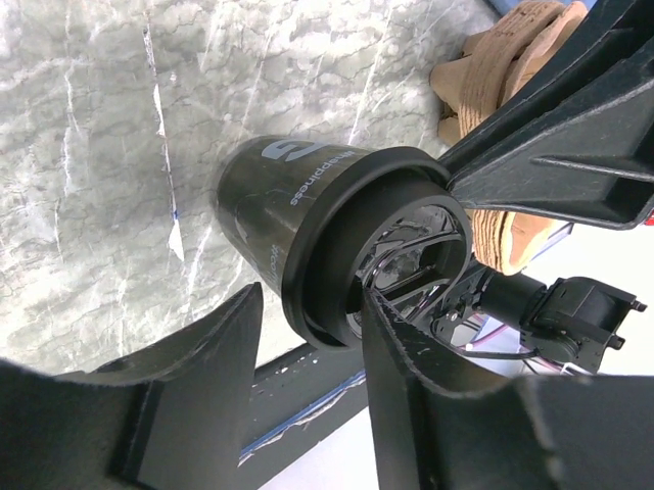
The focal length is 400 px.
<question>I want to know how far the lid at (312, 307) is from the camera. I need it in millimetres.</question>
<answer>Approximately 141 mm.</answer>
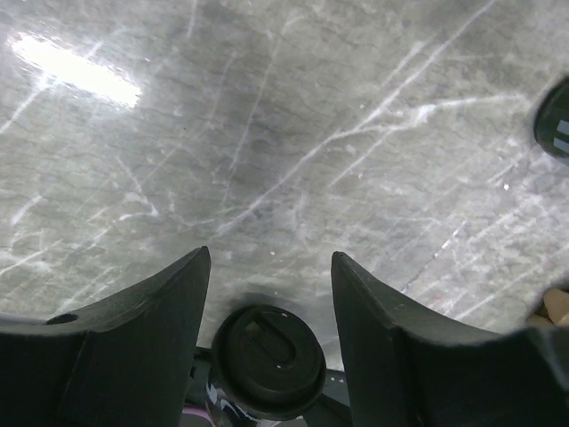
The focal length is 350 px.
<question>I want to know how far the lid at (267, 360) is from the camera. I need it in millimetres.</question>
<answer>Approximately 248 mm.</answer>
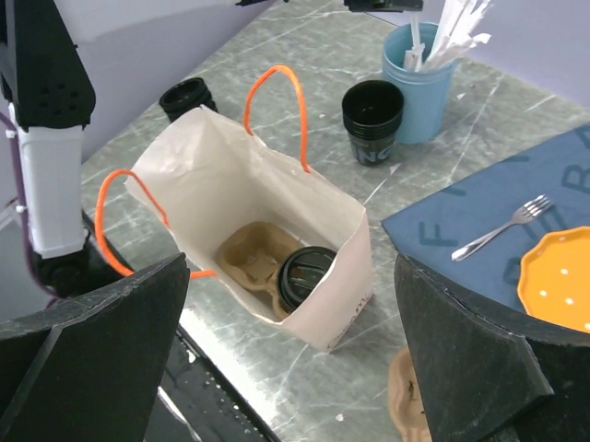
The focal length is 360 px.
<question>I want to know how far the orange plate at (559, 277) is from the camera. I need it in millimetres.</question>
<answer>Approximately 484 mm.</answer>
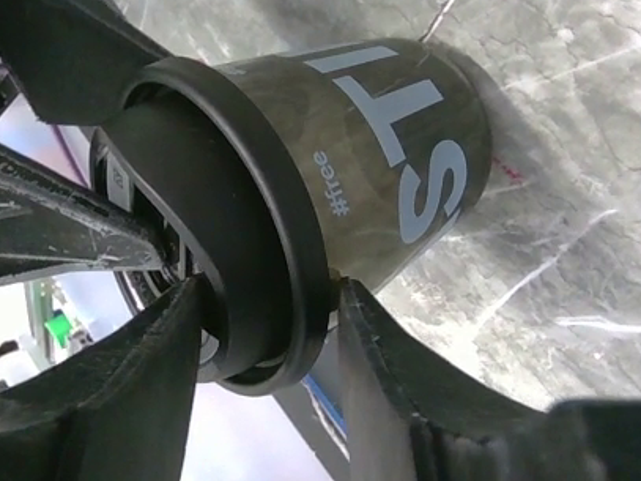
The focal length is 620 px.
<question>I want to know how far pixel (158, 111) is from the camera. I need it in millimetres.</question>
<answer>Approximately 146 mm.</answer>
